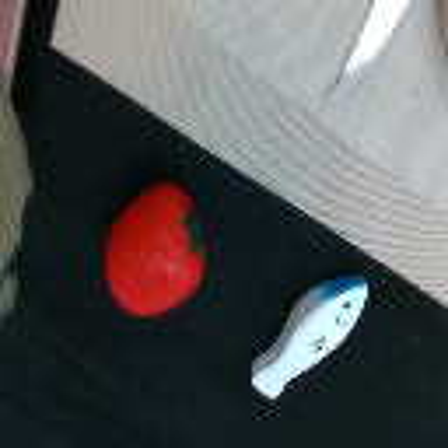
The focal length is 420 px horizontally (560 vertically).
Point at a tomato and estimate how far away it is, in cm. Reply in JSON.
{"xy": [155, 250], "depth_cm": 25.1}
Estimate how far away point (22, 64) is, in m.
0.243
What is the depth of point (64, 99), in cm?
25.2
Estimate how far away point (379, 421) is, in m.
0.363
